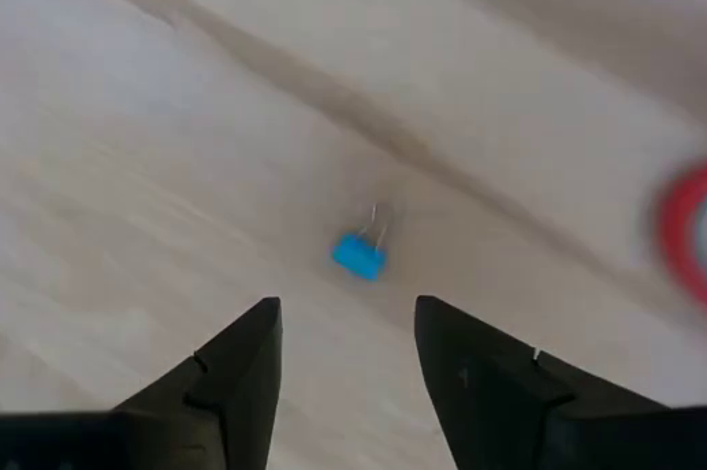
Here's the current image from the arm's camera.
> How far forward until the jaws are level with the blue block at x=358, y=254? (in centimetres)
3.2cm
